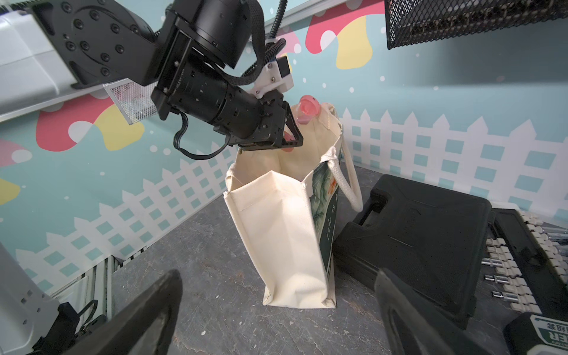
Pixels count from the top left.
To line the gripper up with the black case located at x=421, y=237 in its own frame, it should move 23.3 cm right and 15.0 cm down.
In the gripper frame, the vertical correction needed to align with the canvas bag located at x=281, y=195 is 5.3 cm down.
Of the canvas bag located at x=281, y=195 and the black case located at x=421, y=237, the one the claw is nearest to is the canvas bag.
